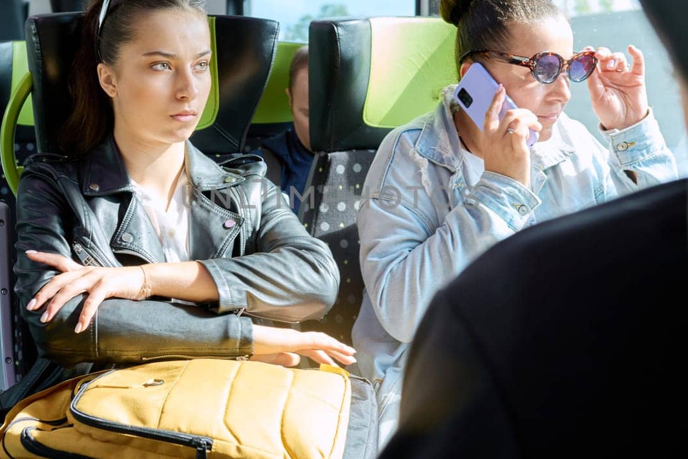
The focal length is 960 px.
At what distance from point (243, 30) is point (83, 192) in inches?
23.4

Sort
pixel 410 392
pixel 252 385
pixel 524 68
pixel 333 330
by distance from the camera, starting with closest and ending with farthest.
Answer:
pixel 410 392 < pixel 252 385 < pixel 524 68 < pixel 333 330

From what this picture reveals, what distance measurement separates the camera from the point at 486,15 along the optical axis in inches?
69.0

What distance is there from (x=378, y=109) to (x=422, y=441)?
1.82m

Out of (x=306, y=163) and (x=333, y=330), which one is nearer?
(x=333, y=330)

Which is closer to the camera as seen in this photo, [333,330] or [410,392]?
[410,392]

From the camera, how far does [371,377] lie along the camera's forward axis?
1.83 metres

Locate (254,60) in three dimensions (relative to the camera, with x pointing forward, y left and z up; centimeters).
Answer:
(220, 21, 39)

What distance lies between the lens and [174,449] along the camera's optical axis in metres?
1.31

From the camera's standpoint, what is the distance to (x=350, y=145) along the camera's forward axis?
2167mm

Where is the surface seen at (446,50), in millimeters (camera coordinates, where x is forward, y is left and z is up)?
(2184, -233, 409)

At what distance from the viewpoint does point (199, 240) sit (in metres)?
1.89

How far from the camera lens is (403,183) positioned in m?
1.74

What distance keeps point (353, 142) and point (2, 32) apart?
9.86 feet

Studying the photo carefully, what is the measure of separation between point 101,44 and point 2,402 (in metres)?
0.72

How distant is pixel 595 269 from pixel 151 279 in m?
1.43

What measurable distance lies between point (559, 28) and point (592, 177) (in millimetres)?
307

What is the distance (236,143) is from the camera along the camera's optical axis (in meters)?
2.25

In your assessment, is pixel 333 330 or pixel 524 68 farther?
pixel 333 330

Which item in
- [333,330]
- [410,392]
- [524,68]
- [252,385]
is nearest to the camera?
[410,392]

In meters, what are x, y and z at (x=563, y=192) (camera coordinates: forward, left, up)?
(1.84, -0.42, 0.07)

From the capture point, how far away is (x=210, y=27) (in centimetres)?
214

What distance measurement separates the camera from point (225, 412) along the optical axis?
132 centimetres
